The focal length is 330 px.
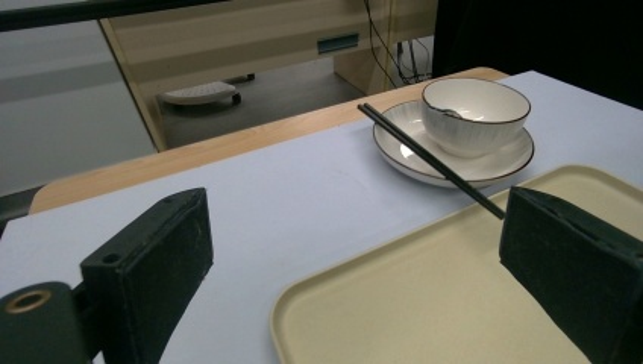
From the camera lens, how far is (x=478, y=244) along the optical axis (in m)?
0.294

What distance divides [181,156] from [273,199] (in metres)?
0.189

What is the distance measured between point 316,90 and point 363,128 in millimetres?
1543

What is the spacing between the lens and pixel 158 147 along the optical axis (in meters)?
1.389

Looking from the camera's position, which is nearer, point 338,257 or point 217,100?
point 338,257

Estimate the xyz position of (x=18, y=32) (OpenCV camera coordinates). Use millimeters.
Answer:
(-903, -446, 978)

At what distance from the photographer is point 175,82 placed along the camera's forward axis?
1302mm

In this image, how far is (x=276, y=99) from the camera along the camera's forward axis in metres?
1.861

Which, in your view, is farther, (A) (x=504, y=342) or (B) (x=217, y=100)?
(B) (x=217, y=100)

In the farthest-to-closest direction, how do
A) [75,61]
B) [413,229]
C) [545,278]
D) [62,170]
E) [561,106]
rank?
[62,170]
[75,61]
[561,106]
[413,229]
[545,278]

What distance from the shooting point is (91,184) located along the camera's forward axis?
0.430m

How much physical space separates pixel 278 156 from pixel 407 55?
1.553 m

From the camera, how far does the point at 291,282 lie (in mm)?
261

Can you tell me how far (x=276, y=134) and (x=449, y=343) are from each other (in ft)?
1.206

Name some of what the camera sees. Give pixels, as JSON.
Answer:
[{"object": "bowl", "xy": [475, 114]}]

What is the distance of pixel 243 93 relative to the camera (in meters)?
1.952

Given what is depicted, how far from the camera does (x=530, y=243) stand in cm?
8.1

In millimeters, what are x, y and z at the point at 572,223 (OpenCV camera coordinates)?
(53, 9, 70)
